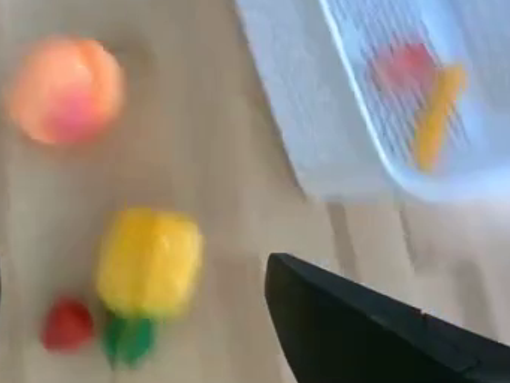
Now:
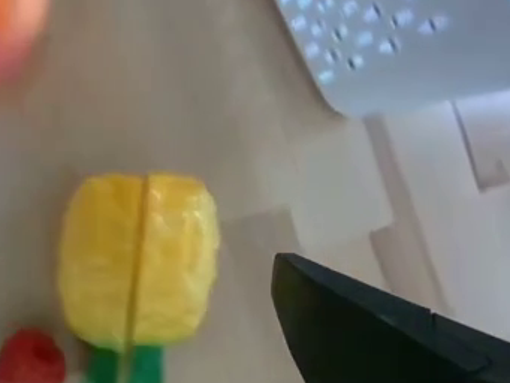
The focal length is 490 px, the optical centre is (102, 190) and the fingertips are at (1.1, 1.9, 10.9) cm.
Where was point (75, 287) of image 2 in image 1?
[107, 274]
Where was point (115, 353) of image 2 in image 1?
[125, 320]
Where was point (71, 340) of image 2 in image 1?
[98, 307]
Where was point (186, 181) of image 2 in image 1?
[185, 220]
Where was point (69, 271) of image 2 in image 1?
[104, 264]
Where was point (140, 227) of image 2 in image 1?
[151, 243]
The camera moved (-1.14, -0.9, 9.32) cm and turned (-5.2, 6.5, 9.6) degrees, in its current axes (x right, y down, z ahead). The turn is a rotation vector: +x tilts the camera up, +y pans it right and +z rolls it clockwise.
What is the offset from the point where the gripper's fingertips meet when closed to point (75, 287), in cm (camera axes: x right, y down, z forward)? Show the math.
Same point in image 1: (107, 274)
Lens distortion: small
Corrected for the turn = (107, 274) rotated by (5.2, -6.5, -9.6) degrees = (62, 232)
Parallax in y = 232 − 287 = -55 px
Pixels from centre = 232 − 190 = 42 px
Depth = (focal length × move down − pixels from centre × move ahead) / parallax = (490 × (-0.9) − 42 × 9.32) / (-55) = (-441 − 391.44) / (-55) = -832.44 / (-55) = 15.1 cm
Right of the camera = (x − centre x) × depth / focal length = (75 − 102) × 15.1 / 490 = -0.8 cm
Down from the camera = (y − centre y) × depth / focal length = (287 − 190) × 15.1 / 490 = 3.0 cm
From the fingertips = (right, down, depth) − fingertips = (-0.8, 3.0, 15.1) − (1.1, 1.9, 10.9) = (-1.9, 1.1, 4.2) cm
Between the fingers? no
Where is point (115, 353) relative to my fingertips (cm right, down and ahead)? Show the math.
Same point in image 1: (125, 320)
Lens distortion: small
Corrected for the turn = (125, 320) rotated by (5.2, -6.5, -9.6) degrees = (87, 273)
Parallax in y = 273 − 353 = -80 px
Pixels from centre = 273 − 190 = 83 px
Depth = (focal length × move down − pixels from centre × move ahead) / parallax = (490 × (-0.9) − 83 × 9.32) / (-80) = (-441 − 773.56) / (-80) = -1214.56 / (-80) = 15.2 cm
Right of the camera = (x − centre x) × depth / focal length = (115 − 102) × 15.2 / 490 = 0.4 cm
Down from the camera = (y − centre y) × depth / focal length = (353 − 190) × 15.2 / 490 = 5.1 cm
From the fingertips = (right, down, depth) − fingertips = (0.4, 5.1, 15.2) − (1.1, 1.9, 10.9) = (-0.7, 3.2, 4.3) cm
Between the fingers? no
